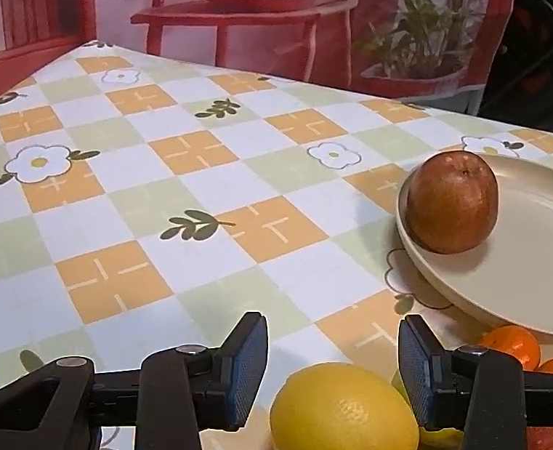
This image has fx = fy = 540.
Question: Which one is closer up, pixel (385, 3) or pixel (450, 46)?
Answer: pixel (385, 3)

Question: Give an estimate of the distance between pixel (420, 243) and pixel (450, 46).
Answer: 1.034 m

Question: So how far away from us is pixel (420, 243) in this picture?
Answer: 0.341 m

